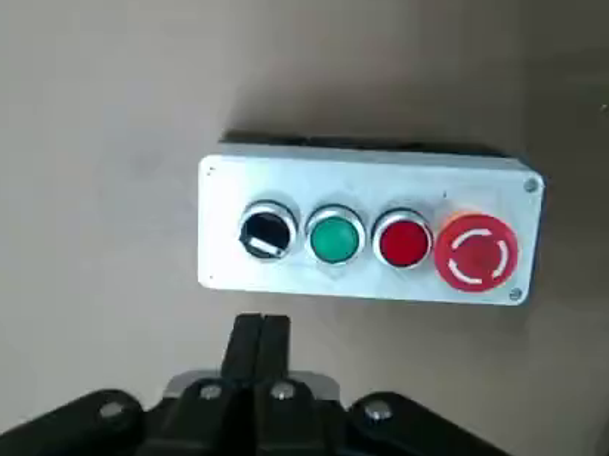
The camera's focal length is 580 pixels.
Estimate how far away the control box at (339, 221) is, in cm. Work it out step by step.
Physical size ≈ 16.8 cm
Edge pixels: (199, 214), (537, 233)
Size in the image = sqrt((537 - 199)^2 + (233 - 214)^2) = 339 px
Depth = focal length * physical size / size in the image = 580 * 16.8 / 339 = 28.7 cm
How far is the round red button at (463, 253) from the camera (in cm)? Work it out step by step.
Physical size ≈ 3.8 cm
Edge pixels: (435, 253), (516, 253)
Size in the image = 516 - 435 = 81 px
Depth = focal length * physical size / size in the image = 580 * 3.8 / 81 = 27.2 cm
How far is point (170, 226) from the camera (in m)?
0.359
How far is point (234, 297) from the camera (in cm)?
36.8
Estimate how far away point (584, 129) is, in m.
0.339
